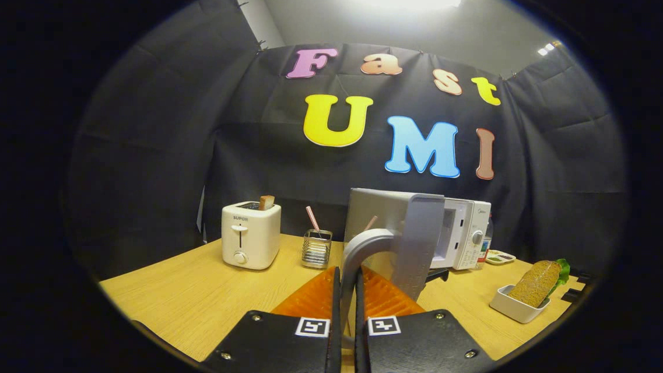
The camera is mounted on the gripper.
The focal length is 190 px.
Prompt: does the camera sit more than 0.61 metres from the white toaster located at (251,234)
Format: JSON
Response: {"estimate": false}

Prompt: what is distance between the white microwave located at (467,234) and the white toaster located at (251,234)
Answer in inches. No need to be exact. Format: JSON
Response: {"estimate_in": 21}

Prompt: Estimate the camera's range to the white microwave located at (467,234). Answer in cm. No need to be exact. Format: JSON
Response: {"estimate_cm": 40}

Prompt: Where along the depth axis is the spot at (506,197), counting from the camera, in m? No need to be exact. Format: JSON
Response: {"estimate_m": 0.68}

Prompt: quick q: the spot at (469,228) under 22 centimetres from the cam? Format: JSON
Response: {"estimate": false}

